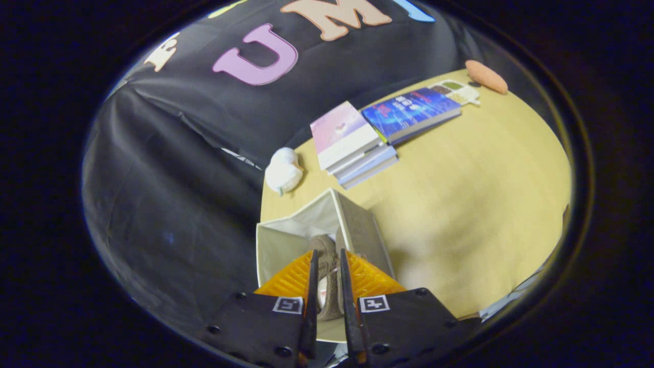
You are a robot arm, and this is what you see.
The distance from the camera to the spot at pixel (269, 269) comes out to twenty-six centimetres.
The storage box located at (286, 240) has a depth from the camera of thirty-four centimetres.
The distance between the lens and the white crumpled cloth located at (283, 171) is fifty centimetres.
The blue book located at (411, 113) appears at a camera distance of thirty-six centimetres.
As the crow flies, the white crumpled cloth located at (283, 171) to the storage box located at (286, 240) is twenty-six centimetres.
